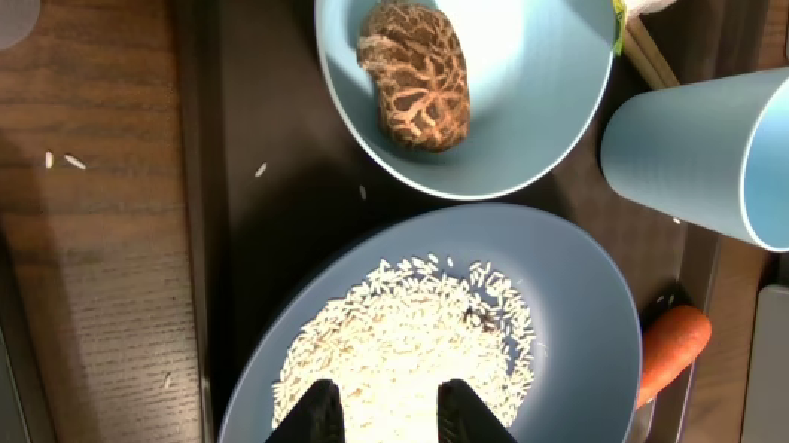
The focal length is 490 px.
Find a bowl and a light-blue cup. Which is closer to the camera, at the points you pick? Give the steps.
Bowl: at (530, 14), depth ≈ 20.9 cm
Light-blue cup: at (733, 149), depth ≈ 18.2 cm
Comparison: 18.2 < 20.9
Closer: light-blue cup
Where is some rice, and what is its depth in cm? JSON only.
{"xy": [414, 333], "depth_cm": 23.8}
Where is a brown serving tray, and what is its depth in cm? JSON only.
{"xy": [276, 222], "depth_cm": 20.2}
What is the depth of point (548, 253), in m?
0.223
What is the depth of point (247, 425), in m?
0.186
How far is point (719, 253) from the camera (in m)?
0.326
